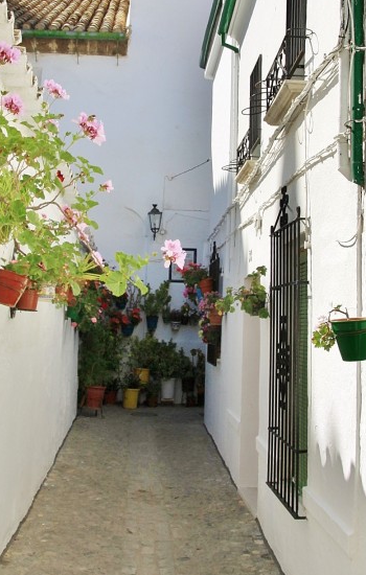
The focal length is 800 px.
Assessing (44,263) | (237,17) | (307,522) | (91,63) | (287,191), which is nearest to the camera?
(44,263)

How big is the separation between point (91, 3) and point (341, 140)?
48.0ft

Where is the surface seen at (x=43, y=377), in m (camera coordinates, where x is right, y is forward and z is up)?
(-1.31, 7.63, -0.84)

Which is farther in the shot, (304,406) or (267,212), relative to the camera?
(267,212)

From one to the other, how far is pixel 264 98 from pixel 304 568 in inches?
167

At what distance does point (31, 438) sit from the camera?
22.3ft

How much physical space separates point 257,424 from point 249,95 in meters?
3.48

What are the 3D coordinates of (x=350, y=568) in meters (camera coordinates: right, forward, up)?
(0.79, 3.93, -1.32)

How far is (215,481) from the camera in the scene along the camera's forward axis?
332 inches

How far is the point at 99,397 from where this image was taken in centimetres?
1275

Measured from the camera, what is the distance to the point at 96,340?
1257cm

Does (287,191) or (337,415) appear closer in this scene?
(337,415)

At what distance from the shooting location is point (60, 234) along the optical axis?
4287 mm

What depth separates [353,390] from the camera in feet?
13.3

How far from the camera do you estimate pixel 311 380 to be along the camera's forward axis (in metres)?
5.01

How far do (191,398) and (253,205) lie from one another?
7.01m

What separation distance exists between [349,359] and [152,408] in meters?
10.4

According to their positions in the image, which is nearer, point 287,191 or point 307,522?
point 307,522

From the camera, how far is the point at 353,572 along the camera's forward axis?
3896mm

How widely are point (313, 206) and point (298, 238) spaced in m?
0.46

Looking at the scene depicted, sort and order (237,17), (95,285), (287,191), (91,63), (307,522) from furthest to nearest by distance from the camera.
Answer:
(91,63) → (95,285) → (237,17) → (287,191) → (307,522)

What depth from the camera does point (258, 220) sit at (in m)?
7.39

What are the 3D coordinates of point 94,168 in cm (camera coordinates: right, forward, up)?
(-51, 459, 69)
